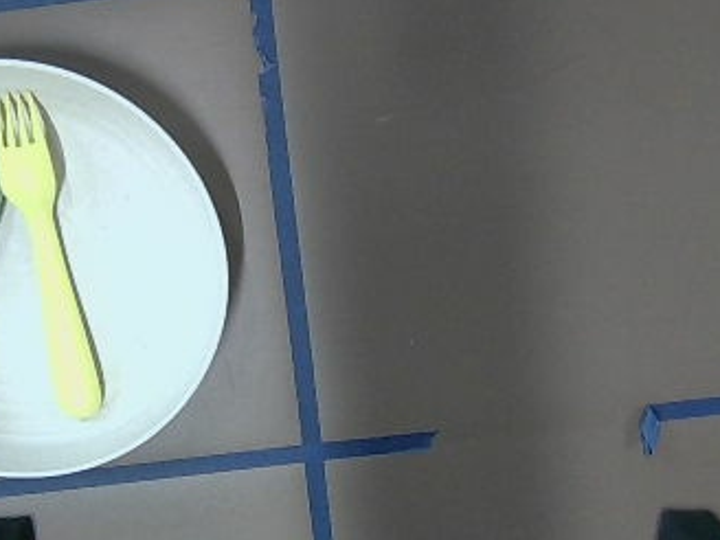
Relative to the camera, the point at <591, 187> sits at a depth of 49.2 cm.
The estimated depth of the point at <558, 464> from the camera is 52.7 cm.
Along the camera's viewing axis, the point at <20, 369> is 49.0 cm out.
